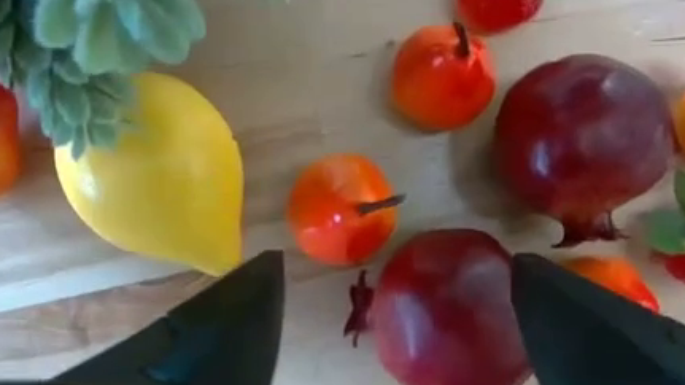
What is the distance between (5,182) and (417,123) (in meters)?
0.126

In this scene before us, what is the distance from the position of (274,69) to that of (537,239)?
107 millimetres

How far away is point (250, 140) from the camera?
168 mm

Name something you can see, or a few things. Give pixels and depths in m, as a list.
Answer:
- fruit (585, 142): 0.136 m
- yellow lemon (156, 174): 0.129 m

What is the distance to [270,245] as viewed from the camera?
0.556 ft

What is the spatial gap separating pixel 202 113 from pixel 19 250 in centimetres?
7.8

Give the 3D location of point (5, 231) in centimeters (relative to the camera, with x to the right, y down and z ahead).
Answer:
(-10.5, 1.2, 16.1)

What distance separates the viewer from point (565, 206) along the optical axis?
145 mm

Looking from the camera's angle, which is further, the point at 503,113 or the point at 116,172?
the point at 503,113

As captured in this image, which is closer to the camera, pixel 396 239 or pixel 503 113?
pixel 503 113

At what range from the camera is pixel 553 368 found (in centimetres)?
8.5

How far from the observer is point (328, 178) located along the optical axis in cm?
14.6

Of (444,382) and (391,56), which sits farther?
(391,56)

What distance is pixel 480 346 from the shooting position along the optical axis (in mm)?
133

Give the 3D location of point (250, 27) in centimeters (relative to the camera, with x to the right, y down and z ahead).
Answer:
(-3.0, -5.4, 16.7)

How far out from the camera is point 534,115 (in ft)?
0.463

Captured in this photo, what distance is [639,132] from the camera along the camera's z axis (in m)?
0.134
